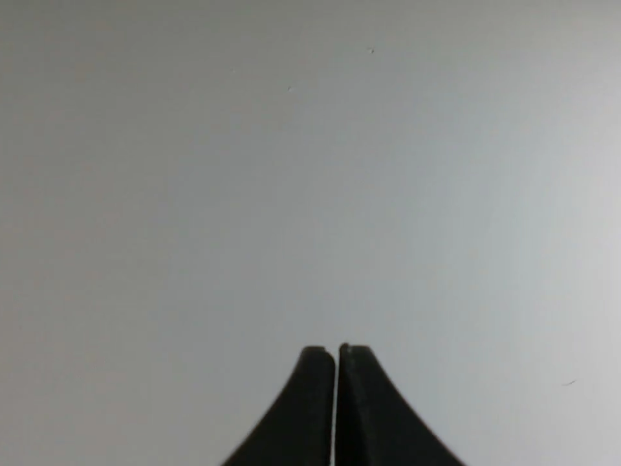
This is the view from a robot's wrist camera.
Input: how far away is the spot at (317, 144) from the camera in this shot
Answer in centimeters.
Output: around 38.5cm
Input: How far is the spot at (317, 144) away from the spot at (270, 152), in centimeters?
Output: around 3.1cm
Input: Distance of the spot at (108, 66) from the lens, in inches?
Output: around 15.6in
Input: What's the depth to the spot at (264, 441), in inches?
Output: around 3.1in
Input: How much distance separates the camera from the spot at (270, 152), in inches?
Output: around 15.1in
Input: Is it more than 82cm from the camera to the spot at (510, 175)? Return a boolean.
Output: false
